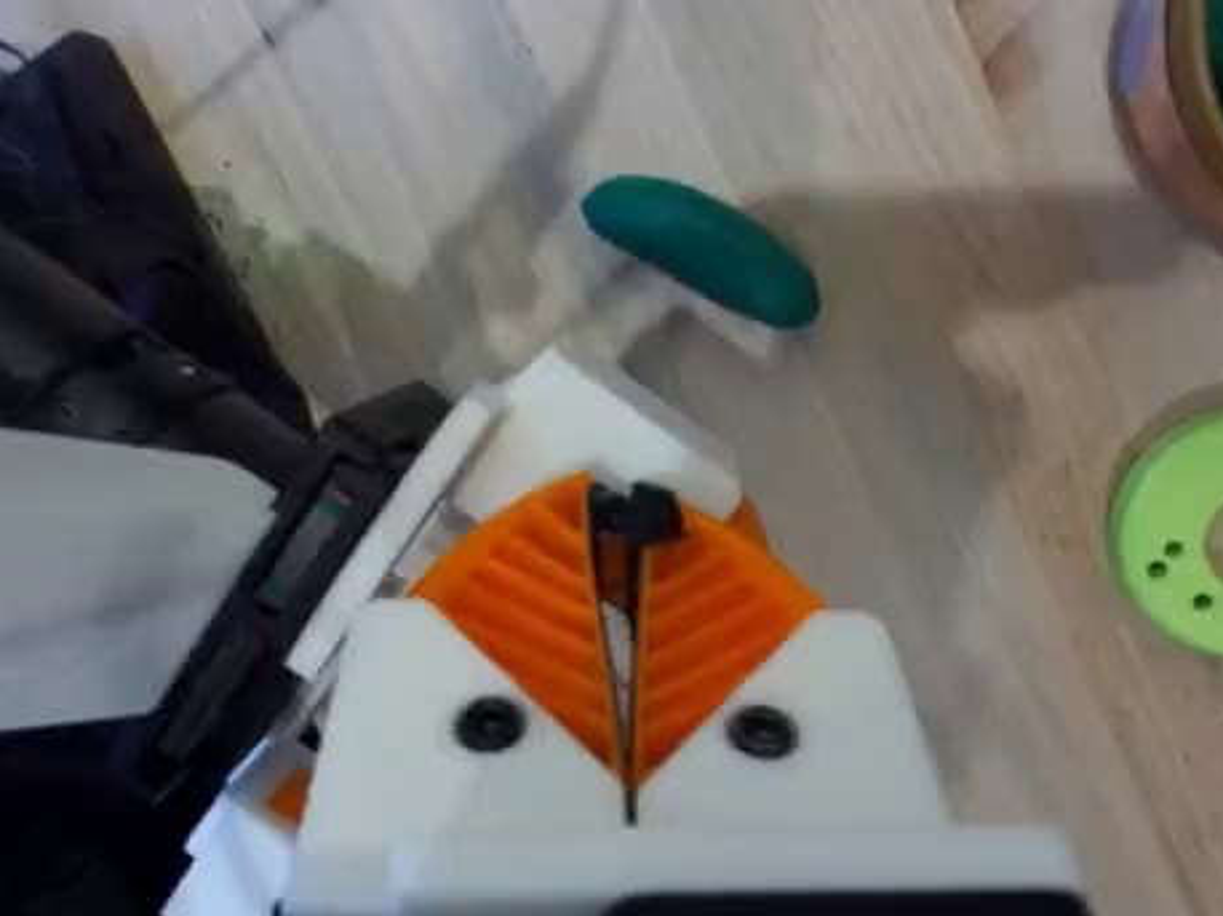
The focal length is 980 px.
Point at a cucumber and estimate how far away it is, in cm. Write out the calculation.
Location: (652, 214)
Edge pixels: (601, 185), (819, 309)
Apparent size = √((819 − 601)² + (309 − 185)²) = 251 px
True size ≈ 8.8 cm
Depth = focal length × true size / apparent size = 980 × 8.8 / 251 = 34.4 cm
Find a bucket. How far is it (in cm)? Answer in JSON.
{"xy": [1178, 137], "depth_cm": 26.5}
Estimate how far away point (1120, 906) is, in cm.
38.9
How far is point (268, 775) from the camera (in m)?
0.244
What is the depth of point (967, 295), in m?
0.347
